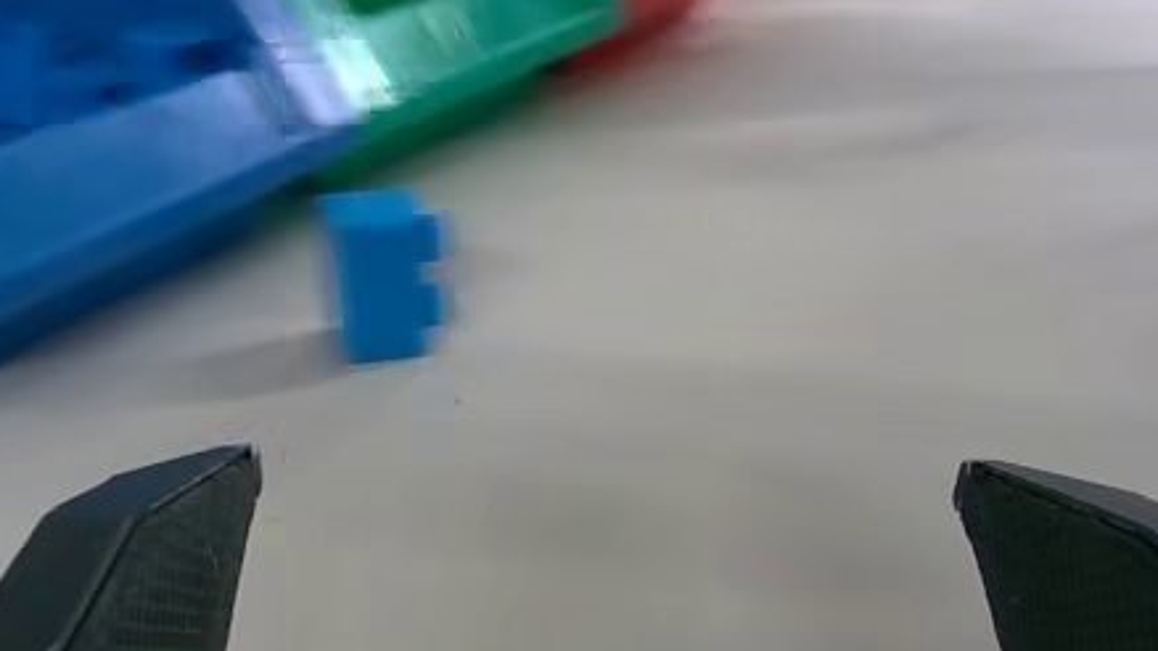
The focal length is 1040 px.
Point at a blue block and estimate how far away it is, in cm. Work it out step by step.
Position in the image: (384, 271)
Opposite edges: (378, 189), (401, 357)
Apparent size = sqrt((401 - 378)^2 + (357 - 189)^2) = 170 px
True size: about 3.5 cm
Distance = focal length * true size / apparent size = 1040 * 3.5 / 170 = 21.4 cm
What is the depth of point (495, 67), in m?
0.28
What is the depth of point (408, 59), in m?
0.26
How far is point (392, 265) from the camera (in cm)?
20.9
